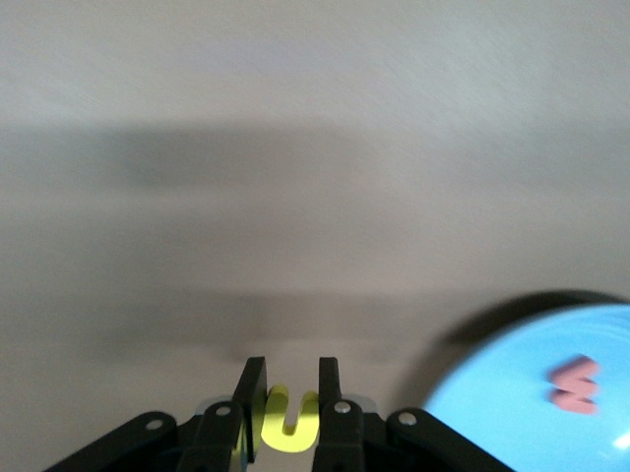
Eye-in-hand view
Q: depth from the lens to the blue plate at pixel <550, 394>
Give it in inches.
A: ~9.0 in
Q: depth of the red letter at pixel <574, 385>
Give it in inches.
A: ~8.7 in
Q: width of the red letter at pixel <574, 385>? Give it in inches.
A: ~1.0 in
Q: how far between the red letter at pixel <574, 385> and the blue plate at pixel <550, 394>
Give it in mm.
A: ~14 mm
